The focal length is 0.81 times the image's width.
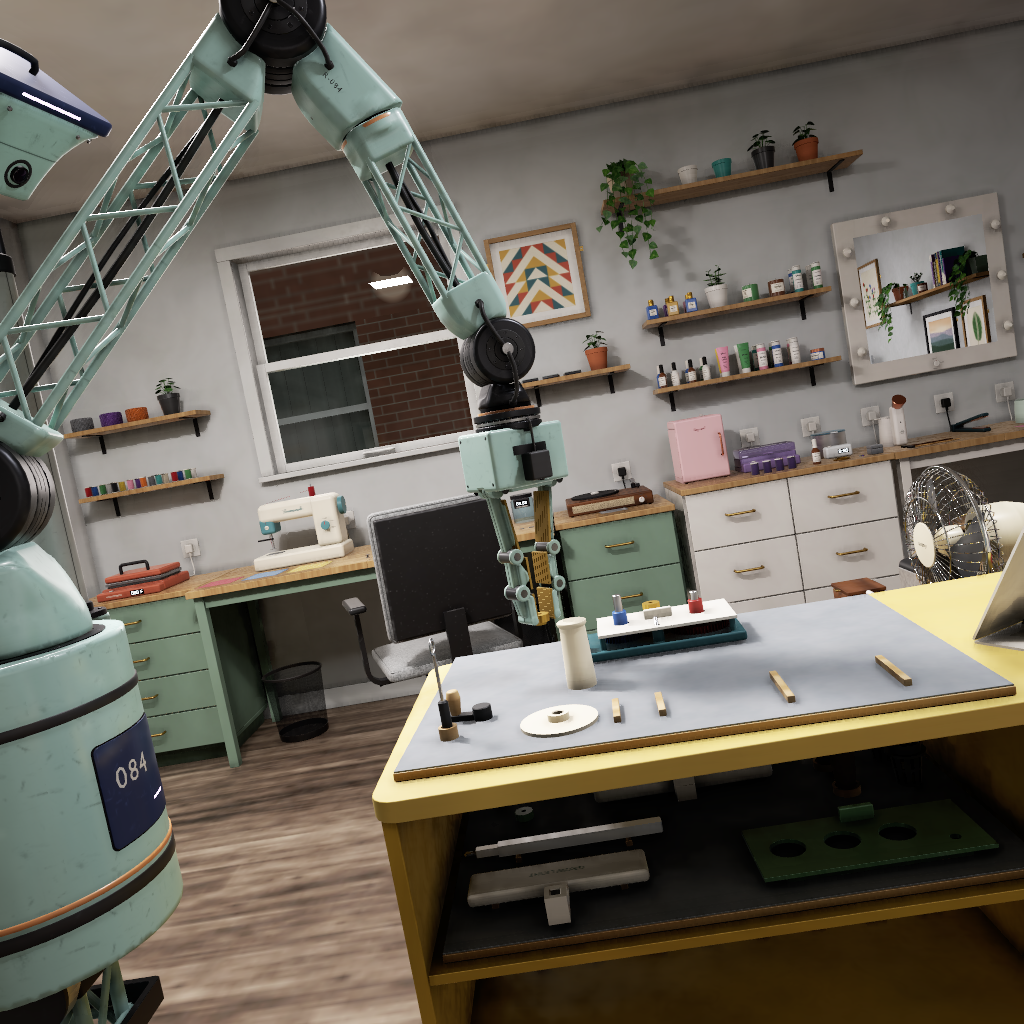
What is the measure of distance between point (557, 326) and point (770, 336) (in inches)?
37.96

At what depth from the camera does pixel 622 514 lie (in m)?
3.38

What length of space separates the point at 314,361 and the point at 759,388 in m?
2.06

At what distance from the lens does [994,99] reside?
3674mm

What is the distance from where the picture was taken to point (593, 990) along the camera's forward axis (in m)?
1.07

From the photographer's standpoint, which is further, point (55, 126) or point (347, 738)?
point (347, 738)

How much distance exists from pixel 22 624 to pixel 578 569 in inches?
104.67

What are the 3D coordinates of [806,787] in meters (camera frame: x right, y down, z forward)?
(0.392, 0.367, 1.122)

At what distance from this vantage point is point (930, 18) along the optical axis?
11.294 feet

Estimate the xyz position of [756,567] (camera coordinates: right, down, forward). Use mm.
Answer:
(977, 222, 3366)

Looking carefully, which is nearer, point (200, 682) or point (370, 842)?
point (370, 842)

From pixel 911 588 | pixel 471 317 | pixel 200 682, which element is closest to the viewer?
pixel 471 317

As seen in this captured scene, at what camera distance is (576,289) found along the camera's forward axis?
12.501 feet

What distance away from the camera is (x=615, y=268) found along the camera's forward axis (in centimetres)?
380.6

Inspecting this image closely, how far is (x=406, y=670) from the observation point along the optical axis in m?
2.74

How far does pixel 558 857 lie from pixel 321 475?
3.11 m

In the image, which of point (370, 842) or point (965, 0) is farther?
point (965, 0)

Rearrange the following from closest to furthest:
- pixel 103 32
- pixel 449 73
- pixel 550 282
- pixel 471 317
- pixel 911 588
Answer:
1. pixel 471 317
2. pixel 911 588
3. pixel 103 32
4. pixel 449 73
5. pixel 550 282

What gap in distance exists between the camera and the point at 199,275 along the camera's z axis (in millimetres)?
3880

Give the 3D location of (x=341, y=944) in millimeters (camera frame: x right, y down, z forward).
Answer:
(-415, 1052, 2048)

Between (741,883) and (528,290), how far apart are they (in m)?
3.22

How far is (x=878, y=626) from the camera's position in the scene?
3.607ft

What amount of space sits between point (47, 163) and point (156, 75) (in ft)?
6.48
